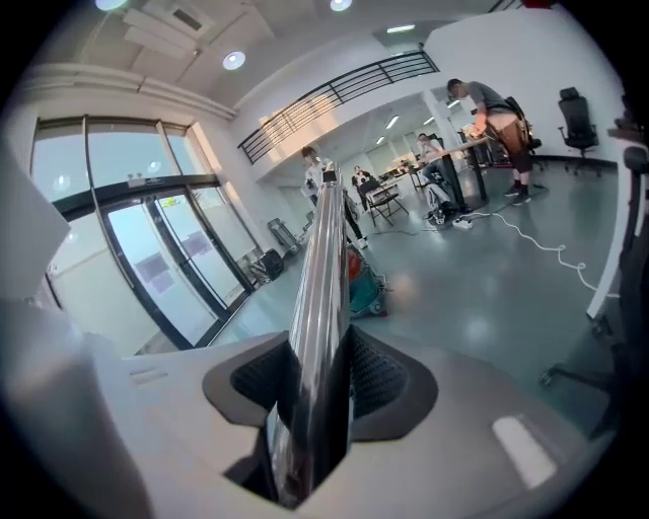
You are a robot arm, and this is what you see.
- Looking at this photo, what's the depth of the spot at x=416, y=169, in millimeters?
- Depth: 3346 millimeters.
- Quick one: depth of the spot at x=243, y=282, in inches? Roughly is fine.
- 110 inches, roughly.
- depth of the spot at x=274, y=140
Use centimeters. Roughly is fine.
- Close to 361 centimeters.
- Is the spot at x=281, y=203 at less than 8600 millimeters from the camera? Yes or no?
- yes
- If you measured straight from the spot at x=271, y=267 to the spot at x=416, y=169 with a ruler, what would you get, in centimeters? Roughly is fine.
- My estimate is 429 centimeters.
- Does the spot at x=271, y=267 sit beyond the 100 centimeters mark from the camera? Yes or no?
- yes
